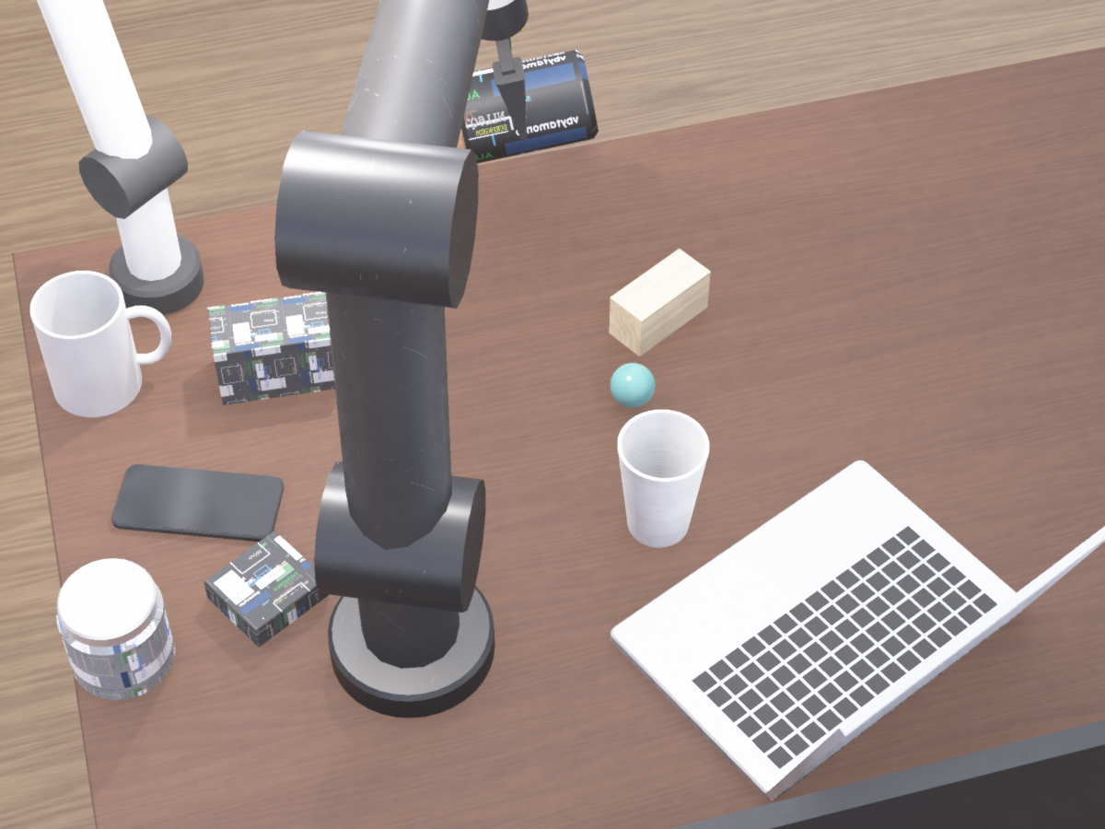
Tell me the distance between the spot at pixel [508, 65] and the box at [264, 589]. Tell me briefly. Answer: 1.7 feet or so.
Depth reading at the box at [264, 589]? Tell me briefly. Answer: 5.9 feet, roughly.
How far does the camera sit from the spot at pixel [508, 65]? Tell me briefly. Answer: About 6.1 feet.
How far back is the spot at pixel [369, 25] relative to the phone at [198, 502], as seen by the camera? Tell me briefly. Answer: by 5.2 feet
